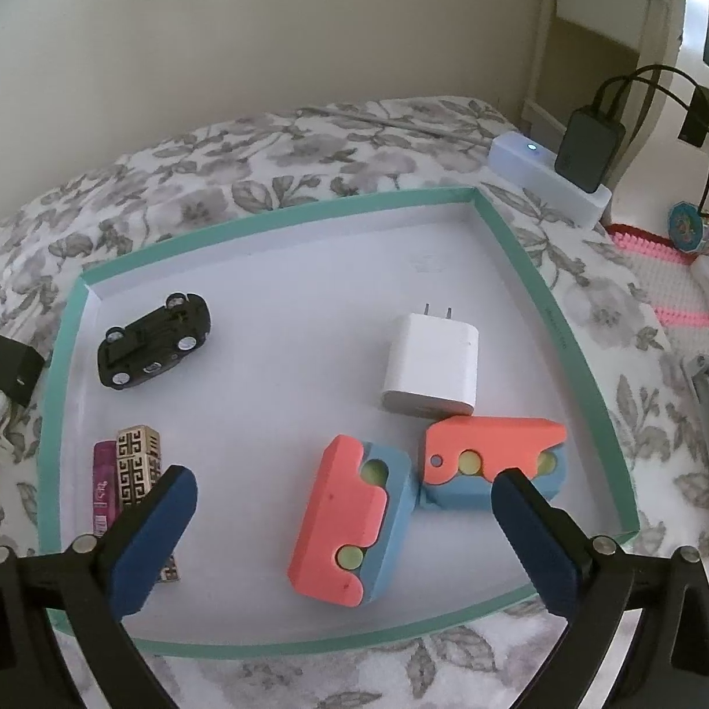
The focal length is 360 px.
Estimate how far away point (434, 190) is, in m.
0.209
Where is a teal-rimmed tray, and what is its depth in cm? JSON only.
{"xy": [266, 217], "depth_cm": 20.7}
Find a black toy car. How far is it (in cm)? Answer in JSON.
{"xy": [156, 342], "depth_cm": 17.1}
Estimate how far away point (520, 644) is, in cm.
11.3
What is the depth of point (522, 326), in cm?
18.9
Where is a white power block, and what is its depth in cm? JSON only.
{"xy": [544, 176], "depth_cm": 23.3}
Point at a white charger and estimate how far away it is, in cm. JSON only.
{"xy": [431, 365], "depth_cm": 15.2}
